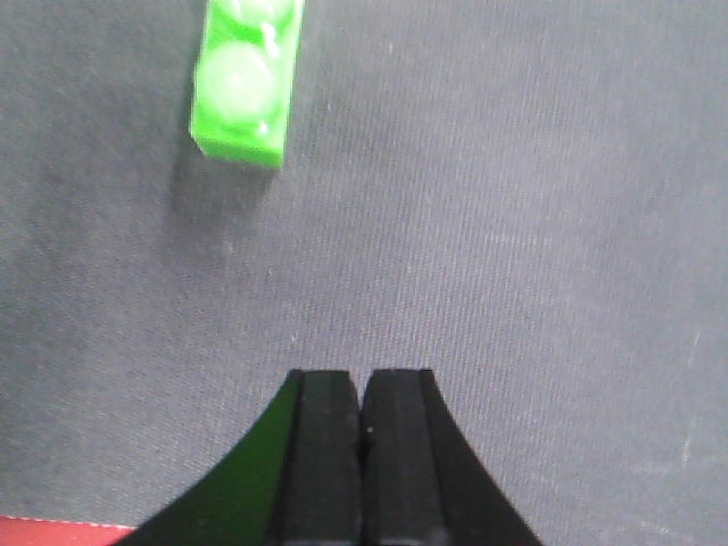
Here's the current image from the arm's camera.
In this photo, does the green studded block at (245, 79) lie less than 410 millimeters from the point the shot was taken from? yes
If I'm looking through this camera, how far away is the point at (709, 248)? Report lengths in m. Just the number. 0.245
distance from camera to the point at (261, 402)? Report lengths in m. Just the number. 0.214
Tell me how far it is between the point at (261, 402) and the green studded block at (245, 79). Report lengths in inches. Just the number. 4.6
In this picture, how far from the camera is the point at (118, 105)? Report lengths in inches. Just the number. 8.3
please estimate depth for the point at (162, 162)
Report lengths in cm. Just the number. 21.1
